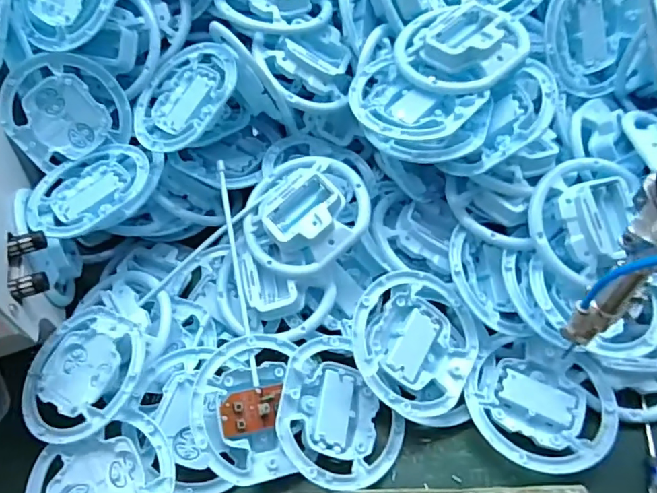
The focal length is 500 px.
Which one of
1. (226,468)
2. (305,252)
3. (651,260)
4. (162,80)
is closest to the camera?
(651,260)

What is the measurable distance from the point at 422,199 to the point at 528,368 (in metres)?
0.16

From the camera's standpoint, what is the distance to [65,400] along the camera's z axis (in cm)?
35.6

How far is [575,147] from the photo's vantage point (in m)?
0.43

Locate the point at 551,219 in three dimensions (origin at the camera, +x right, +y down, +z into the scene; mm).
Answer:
(173, -21, 403)

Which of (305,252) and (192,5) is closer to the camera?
(305,252)

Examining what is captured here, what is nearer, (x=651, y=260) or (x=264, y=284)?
(x=651, y=260)

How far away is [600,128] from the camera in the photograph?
17.09 inches

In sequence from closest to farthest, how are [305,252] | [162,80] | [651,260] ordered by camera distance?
[651,260]
[305,252]
[162,80]

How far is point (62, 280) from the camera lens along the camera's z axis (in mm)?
417

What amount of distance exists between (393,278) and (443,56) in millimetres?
179

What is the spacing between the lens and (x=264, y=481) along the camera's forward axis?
0.35 m

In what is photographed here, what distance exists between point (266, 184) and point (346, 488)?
241mm

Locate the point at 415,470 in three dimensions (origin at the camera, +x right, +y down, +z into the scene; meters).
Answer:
(0.063, 0.163, 0.372)

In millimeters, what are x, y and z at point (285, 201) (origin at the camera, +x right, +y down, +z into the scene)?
(-34, -36, 399)

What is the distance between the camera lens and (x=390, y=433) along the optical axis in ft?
1.25

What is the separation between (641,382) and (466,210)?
0.604ft

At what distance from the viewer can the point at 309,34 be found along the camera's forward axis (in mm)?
446

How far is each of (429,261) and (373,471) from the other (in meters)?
0.17

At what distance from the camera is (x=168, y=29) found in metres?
0.45

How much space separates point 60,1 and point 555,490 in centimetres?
52.9

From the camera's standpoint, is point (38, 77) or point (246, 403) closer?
point (246, 403)

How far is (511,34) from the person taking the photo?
1.387ft
